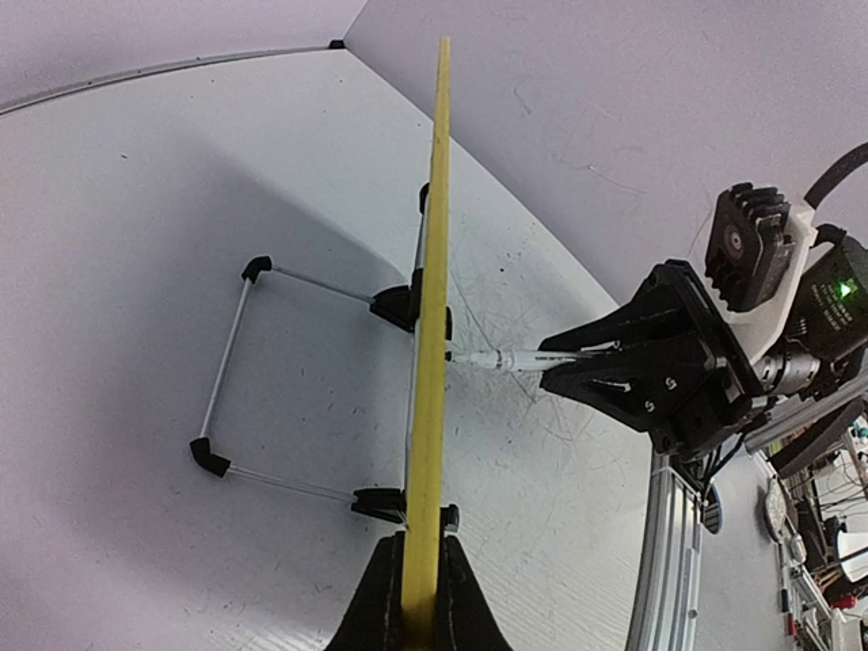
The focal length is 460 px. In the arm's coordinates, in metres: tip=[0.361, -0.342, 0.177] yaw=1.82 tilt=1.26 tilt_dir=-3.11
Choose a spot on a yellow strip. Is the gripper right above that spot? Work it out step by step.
Yellow strip: at (431, 339)
Spot straight below the gripper: (243, 601)
Gap right in the image ≈ -0.014 m (measured parallel to the ground, though from here the point appears right of the landing spot)
Gap up in the image ≈ 0.039 m
Image right, in the arm's axes = (cos(yaw), sin(yaw)) = (cos(1.82), sin(1.82)) = (-0.247, 0.969)
Image up, in the arm's axes = (-sin(yaw), cos(yaw)) = (-0.969, -0.247)
Move = gap right · image right + gap up · image up = -0.014 · (-0.247, 0.969) + 0.039 · (-0.969, -0.247) = (-0.034, -0.023) m
Goal = tip + move = (0.361, -0.342) + (-0.034, -0.023) = (0.327, -0.365) m
Distance to move = √((-0.034)² + (-0.023)²) = 0.041 m
Lined up (within 0.02 m)? 0.041 ≥ 0.02, so no
